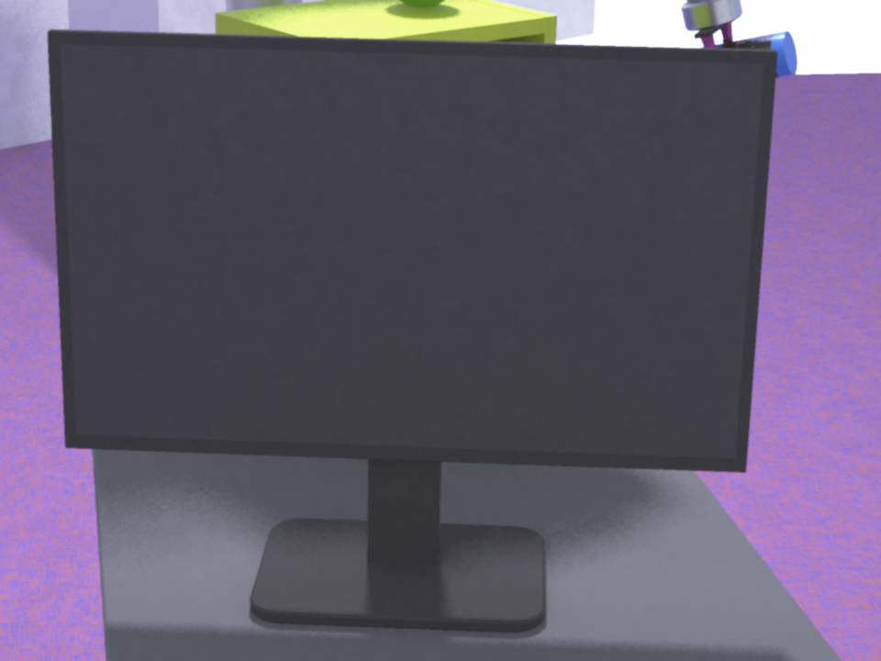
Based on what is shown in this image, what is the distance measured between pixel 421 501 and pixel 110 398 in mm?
248

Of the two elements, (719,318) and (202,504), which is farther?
(202,504)

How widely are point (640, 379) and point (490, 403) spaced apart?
0.112 meters

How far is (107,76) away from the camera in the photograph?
4.733ft

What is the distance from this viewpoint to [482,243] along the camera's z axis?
1470 millimetres

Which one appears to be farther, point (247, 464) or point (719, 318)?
point (247, 464)

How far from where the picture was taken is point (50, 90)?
4.752 feet

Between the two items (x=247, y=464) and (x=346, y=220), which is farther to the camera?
(x=247, y=464)

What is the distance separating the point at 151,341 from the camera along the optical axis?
1506 millimetres

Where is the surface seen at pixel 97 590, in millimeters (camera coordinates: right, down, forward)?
(-526, 399, 3109)

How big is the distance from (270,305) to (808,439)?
2415mm

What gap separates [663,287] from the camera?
4.839ft

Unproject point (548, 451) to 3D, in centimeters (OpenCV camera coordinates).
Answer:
(8.1, 9.1, 152.1)

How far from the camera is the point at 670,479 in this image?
69.26 inches

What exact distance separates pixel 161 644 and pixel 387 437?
22.7 centimetres

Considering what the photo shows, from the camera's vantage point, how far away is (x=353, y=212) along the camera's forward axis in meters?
1.467

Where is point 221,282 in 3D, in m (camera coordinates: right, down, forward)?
(-0.161, -0.035, 1.489)

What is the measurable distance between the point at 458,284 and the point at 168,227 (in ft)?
0.706

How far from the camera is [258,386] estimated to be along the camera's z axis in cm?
151.4

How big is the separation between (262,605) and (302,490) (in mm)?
236

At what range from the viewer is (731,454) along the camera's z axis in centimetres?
151.5
